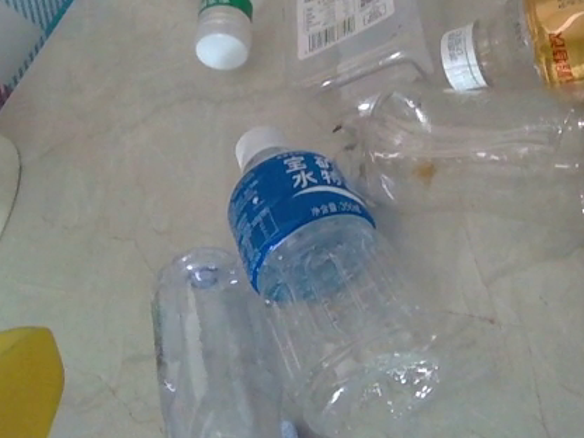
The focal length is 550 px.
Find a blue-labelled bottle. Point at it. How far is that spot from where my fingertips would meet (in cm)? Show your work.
Where the fingertips would meet: at (333, 353), depth: about 9.3 cm
Blue-labelled bottle: at (361, 364), depth: about 25.2 cm
Ahead = object depth - fingertip depth = 25.2 - 9.3 = 15.9 cm
Right of the fingertips: about 1.5 cm
Down from the fingertips: about 6.5 cm
Distance = sqrt(ahead^2 + right^2 + down^2) = sqrt(15.9^2 + 1.5^2 + 6.5^2) = 17.2 cm
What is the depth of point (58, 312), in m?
0.40
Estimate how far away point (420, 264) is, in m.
0.27
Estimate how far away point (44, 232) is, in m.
0.46
